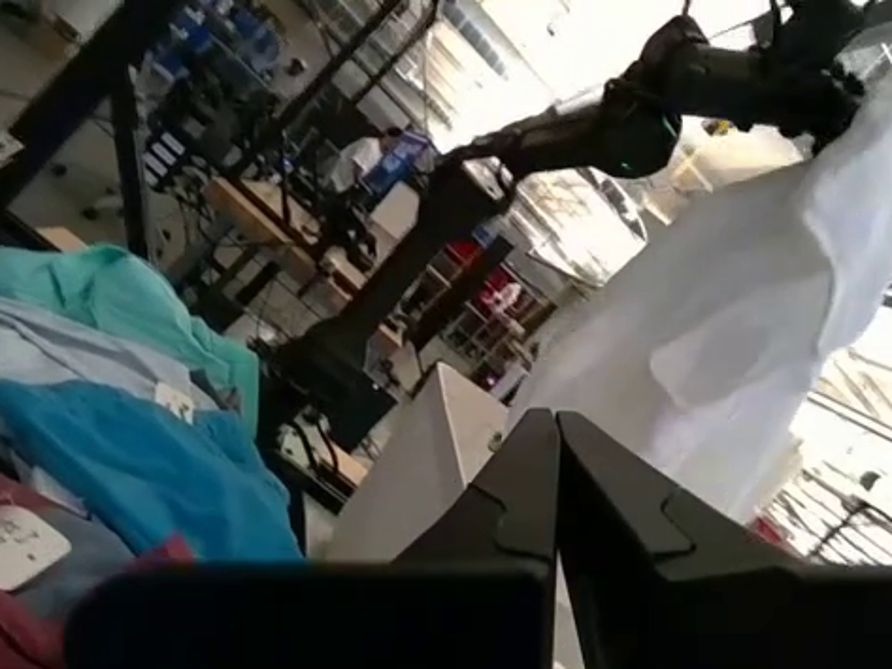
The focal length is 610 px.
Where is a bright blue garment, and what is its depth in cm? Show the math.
Pixel: (166, 473)
Edge pixels: (13, 446), (288, 506)
Apparent size = √((288 - 13)² + (506 - 446)²) = 281 px
Physical size ≈ 18.7 cm
Depth = focal length · physical size / apparent size = 610 · 18.7 / 281 = 40.6 cm
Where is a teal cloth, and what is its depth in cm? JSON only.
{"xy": [95, 285], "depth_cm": 60.0}
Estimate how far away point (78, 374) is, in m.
0.478
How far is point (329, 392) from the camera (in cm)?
73.5
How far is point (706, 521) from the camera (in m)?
0.065
